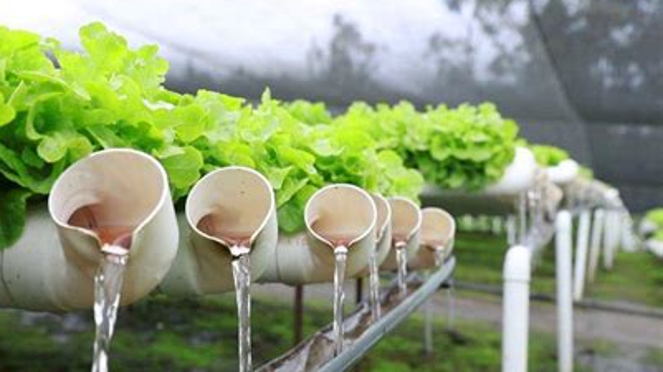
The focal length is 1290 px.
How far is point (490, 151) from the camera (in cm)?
296.7
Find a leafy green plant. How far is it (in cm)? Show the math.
Location: (457, 144)
Edges: (402, 136), (515, 151)
Size in the image = sqrt((515 - 402)^2 + (151 - 136)^2) = 114 px
True size: about 26.3 cm
Depth = focal length * true size / size in the image = 1290 * 26.3 / 114 = 297.6 cm
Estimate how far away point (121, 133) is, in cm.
127.4
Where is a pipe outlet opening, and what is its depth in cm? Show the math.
Location: (109, 195)
Edges: (52, 214), (166, 177)
Size in the image = sqrt((166 - 52)^2 + (214 - 177)^2) = 120 px
True size: about 10.9 cm
Depth = focal length * true size / size in the image = 1290 * 10.9 / 120 = 117.2 cm
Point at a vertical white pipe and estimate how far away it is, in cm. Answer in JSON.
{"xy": [564, 305], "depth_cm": 454.6}
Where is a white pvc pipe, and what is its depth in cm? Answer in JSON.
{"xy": [78, 242], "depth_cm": 112.3}
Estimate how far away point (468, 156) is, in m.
2.934
